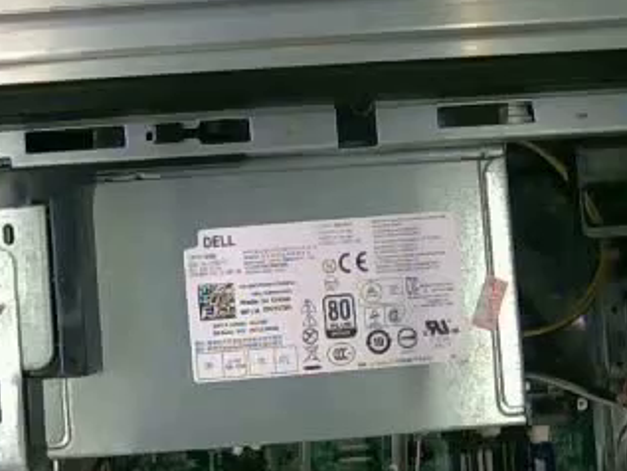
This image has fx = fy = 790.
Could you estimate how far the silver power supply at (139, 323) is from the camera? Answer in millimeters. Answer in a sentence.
Relative to the camera, the silver power supply at (139, 323) sits at a depth of 213 millimeters.
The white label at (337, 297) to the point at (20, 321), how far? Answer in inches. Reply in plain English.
Straight-line distance, the white label at (337, 297) to the point at (20, 321): 3.4 inches.
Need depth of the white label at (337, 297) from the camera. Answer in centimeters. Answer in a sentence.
The distance from the camera to the white label at (337, 297) is 22.3 centimeters.
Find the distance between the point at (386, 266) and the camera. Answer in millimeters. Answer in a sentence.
The camera sees the point at (386, 266) at a depth of 226 millimeters.
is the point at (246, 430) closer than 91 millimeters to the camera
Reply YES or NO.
NO
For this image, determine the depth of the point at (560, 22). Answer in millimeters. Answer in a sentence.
Relative to the camera, the point at (560, 22) sits at a depth of 420 millimeters.
